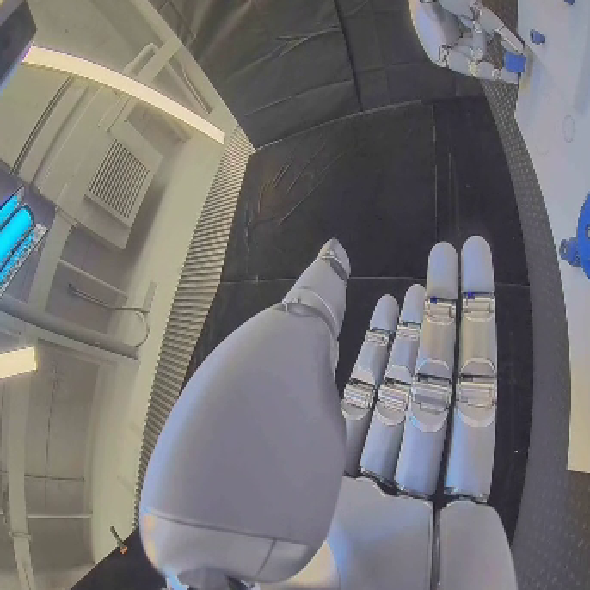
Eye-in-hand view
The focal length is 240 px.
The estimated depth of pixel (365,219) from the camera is 34 inches.
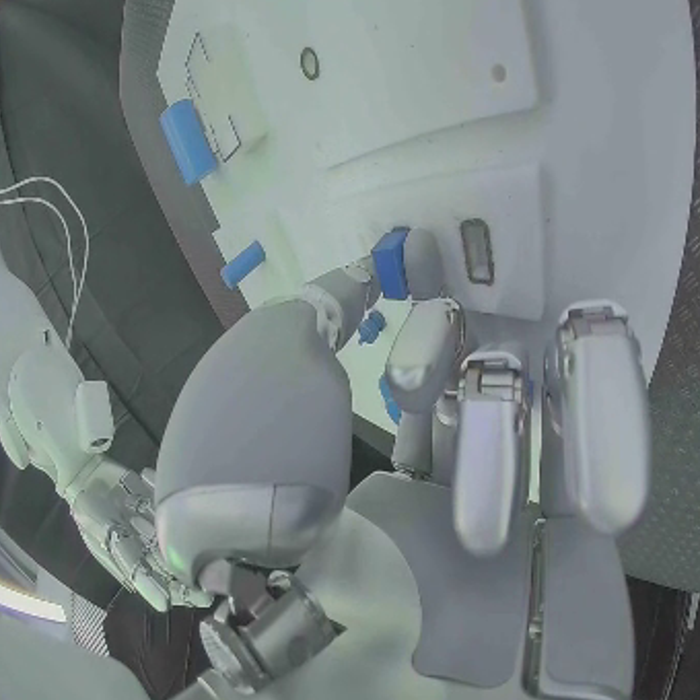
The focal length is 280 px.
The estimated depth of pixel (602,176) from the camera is 2 inches.
